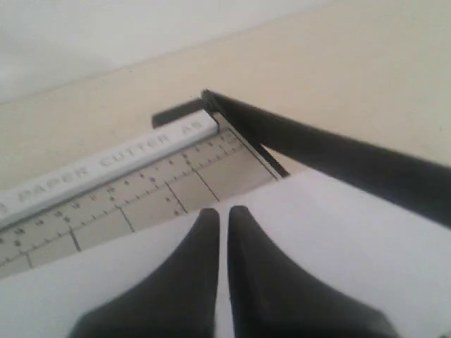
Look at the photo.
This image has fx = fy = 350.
Could you tell me how far to the left or right the paper @ <381, 253> is from the fingers? Answer in inches.
=> I'd say 3.4 inches right.
In this camera frame, is the paper @ <381, 253> above or below where the gripper is pointing, i.e. should it move up or down?
=> Shift down, then it points at the paper @ <381, 253>.
Compute the distance along the gripper's forward axis from the finger tips to the paper @ <381, 253>. Answer in inches.
=> Looks like 2.4 inches.
